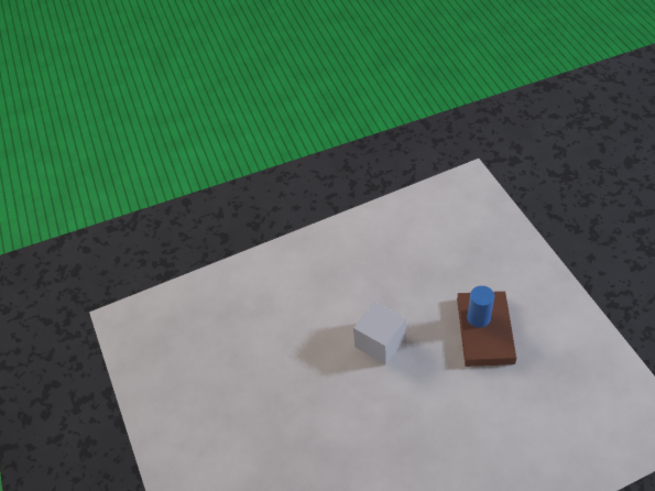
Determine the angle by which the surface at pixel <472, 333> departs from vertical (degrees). 89°
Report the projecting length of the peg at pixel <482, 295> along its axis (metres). 0.04 m
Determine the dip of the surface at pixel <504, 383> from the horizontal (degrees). 0°
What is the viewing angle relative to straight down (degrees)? 38°
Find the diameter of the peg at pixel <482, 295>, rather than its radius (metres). 0.02 m
